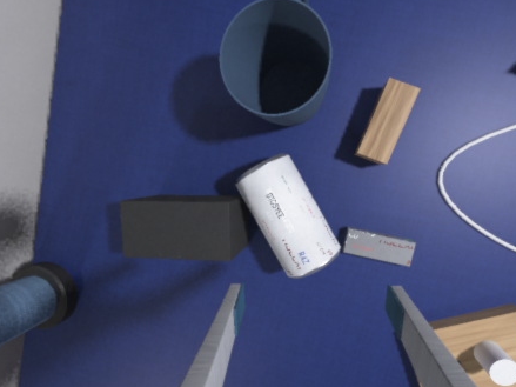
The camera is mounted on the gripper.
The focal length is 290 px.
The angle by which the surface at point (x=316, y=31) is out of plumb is 2 deg.
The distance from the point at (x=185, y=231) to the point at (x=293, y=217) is 11.0 centimeters.
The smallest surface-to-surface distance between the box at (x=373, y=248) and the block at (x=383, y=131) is 7.7 centimeters.
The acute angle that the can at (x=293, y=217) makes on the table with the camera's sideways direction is 60 deg.
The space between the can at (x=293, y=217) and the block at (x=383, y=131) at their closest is 6.3 centimeters.
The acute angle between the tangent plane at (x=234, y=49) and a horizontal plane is 88 deg.
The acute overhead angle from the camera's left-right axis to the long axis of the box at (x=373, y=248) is 10 deg.
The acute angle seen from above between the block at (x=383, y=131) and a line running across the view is 69 deg.
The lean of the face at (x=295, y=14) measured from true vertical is 2 deg.
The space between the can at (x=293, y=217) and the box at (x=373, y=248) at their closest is 0.9 centimeters.
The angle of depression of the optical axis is 76 deg.
